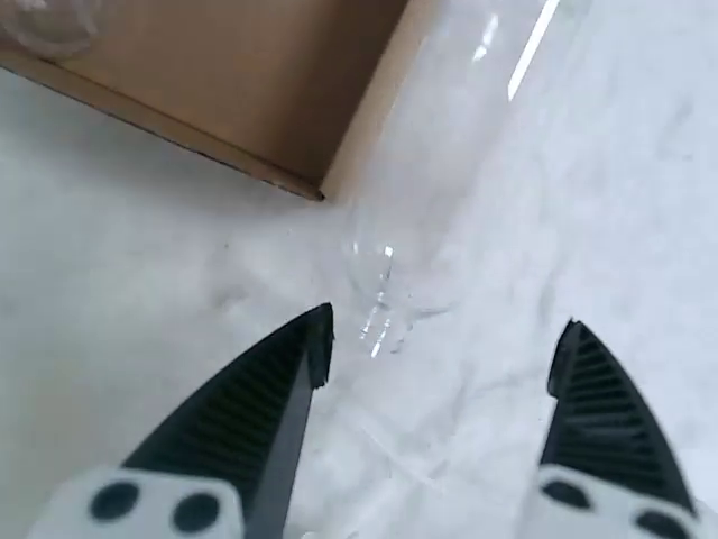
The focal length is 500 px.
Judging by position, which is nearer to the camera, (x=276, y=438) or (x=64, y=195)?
(x=276, y=438)

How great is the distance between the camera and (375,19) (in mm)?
156

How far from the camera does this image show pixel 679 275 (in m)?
0.161

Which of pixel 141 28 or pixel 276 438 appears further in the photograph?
pixel 141 28

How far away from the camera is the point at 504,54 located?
15.7 centimetres

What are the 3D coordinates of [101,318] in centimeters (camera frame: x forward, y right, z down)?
(16.9, -8.9, 1.6)

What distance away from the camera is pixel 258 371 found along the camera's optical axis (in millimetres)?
108

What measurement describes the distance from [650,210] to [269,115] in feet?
0.406

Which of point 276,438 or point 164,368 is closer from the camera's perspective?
point 276,438

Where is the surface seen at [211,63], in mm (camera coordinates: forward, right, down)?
(160, -50, -65)

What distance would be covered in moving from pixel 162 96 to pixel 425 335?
114 millimetres

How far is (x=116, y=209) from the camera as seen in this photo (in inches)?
6.56

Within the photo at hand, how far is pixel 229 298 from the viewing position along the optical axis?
0.167 meters

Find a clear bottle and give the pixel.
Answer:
[449,156]

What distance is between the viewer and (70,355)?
171 mm

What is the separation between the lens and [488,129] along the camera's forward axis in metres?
0.159

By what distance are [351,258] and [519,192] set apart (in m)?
0.058

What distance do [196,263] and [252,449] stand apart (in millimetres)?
93
